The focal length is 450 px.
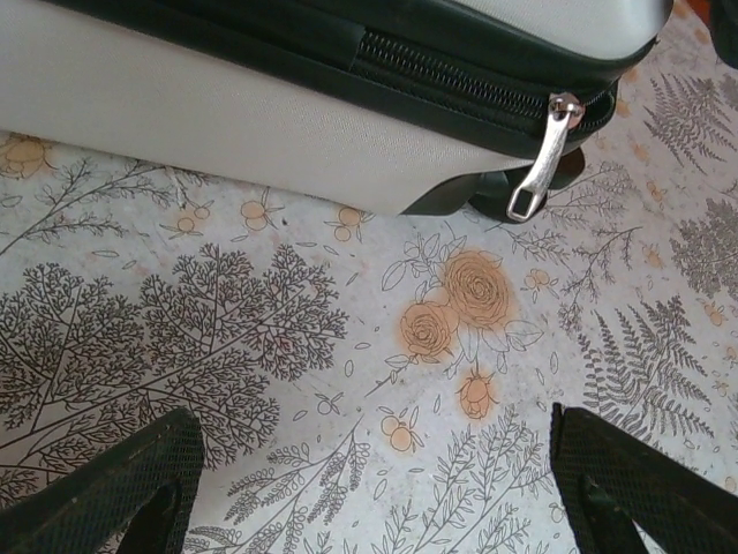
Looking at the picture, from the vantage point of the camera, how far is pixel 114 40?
0.404 ft

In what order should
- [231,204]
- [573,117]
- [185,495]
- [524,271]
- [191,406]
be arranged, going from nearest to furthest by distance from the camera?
[185,495]
[573,117]
[191,406]
[231,204]
[524,271]

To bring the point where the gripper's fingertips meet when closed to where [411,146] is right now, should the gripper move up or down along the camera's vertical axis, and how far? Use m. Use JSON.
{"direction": "up", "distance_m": 0.079}

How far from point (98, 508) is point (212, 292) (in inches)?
5.12

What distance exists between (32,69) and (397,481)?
19.4 centimetres

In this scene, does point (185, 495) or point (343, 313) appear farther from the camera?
point (343, 313)

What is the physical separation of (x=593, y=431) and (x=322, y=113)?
119mm

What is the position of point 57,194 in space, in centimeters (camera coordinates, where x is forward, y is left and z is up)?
(17.8, 12.5, 3.3)

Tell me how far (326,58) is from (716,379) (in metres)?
0.310

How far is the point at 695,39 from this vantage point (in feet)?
1.523

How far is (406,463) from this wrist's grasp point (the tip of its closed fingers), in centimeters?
10.7

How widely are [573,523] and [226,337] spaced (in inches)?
5.46

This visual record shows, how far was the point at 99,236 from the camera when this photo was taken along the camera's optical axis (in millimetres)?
178

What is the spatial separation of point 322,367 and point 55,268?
0.110 meters

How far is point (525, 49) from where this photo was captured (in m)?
0.126

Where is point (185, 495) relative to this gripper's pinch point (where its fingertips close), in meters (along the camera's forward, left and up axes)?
(-0.008, 0.038, -0.010)

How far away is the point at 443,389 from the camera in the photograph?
210 millimetres

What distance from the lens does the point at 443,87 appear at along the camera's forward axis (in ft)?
0.431

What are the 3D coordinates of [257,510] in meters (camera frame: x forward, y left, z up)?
(0.163, 0.041, -0.086)

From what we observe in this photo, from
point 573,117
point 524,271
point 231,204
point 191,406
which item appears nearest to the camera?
point 573,117

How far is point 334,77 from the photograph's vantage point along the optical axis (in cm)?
12.6

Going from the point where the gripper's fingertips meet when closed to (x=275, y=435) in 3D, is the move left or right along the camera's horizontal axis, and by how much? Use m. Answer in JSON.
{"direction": "left", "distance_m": 0.039}

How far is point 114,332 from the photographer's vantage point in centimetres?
16.8

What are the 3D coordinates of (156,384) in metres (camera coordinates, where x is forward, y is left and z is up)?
(0.166, 0.079, -0.041)

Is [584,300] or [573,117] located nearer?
[573,117]

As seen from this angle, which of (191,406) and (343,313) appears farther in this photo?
(343,313)

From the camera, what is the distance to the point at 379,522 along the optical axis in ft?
0.583
